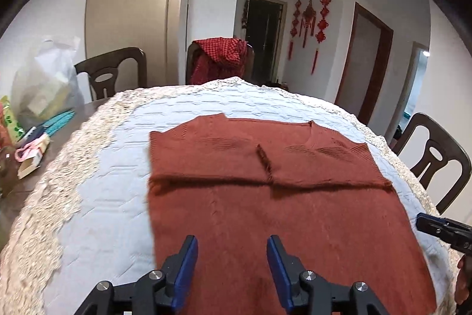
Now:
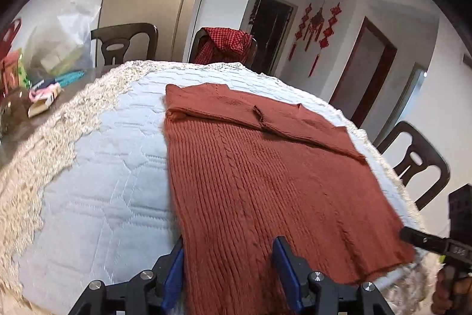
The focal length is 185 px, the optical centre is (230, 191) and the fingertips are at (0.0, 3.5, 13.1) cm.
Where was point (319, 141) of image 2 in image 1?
[339, 181]
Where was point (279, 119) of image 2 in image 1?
[288, 160]
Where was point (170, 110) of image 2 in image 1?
[152, 179]
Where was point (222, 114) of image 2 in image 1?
[216, 172]
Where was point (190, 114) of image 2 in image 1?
[176, 181]
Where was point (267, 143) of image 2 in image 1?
[274, 206]
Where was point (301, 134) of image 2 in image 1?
[317, 176]
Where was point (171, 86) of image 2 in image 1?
[155, 134]
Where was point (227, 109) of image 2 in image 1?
[223, 159]
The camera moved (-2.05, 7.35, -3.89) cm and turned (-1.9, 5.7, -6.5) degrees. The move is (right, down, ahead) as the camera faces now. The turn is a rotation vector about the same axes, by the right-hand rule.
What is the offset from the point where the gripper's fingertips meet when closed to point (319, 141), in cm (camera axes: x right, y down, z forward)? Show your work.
Match in image 1: (339, 181)
Lens distortion: too large to triangulate
Depth: about 26.3 cm
Right of the camera: about 14.2 cm
Down from the camera: about -7.9 cm
Offset = (right, down, depth) - fingertips = (14.2, -7.9, 26.3) - (0.0, 3.5, 13.1) = (14.2, -11.4, 13.2) cm
Between the fingers? no
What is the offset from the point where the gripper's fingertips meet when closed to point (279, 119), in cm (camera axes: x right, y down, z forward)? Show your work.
Match in image 1: (288, 160)
Lens distortion: too large to triangulate
Depth: about 27.1 cm
Right of the camera: about 7.6 cm
Down from the camera: about -11.3 cm
Offset = (right, down, depth) - fingertips = (7.6, -11.3, 27.1) - (0.0, 3.5, 13.1) = (7.6, -14.8, 14.0) cm
Between the fingers? no
